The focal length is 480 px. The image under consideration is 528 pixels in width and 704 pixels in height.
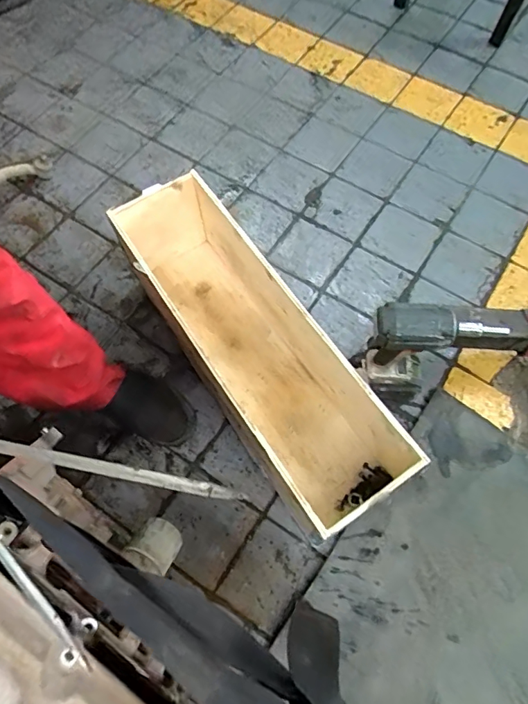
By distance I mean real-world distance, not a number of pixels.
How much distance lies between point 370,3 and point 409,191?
76.6 cm

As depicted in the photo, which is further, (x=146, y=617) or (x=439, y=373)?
(x=439, y=373)

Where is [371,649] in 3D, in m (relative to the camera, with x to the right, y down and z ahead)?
(0.171, 0.472, 0.756)

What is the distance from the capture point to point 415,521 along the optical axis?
83.3cm

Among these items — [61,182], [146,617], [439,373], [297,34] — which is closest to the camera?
[146,617]

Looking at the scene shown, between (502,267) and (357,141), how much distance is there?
0.51 m

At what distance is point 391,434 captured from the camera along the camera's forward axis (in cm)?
71.1

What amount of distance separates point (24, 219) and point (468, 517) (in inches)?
46.41

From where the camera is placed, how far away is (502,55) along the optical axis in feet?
4.41

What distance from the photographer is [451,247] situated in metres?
1.11

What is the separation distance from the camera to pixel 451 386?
946 mm

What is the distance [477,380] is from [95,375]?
0.73m

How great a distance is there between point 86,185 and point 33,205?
0.453 feet

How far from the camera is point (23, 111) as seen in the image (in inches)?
53.14

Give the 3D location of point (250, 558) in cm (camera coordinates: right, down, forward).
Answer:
(-2.3, 35.8, 82.7)

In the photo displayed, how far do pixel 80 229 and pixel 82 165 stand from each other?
201 millimetres

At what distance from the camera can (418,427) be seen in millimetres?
914

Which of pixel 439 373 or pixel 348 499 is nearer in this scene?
pixel 348 499

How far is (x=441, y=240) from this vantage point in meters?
1.11

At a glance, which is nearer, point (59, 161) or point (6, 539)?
point (6, 539)

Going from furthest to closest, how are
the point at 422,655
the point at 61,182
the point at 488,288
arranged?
the point at 61,182 → the point at 488,288 → the point at 422,655

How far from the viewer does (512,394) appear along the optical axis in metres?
0.99

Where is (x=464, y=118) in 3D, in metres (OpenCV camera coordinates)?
(0.551, -0.643, 1.310)
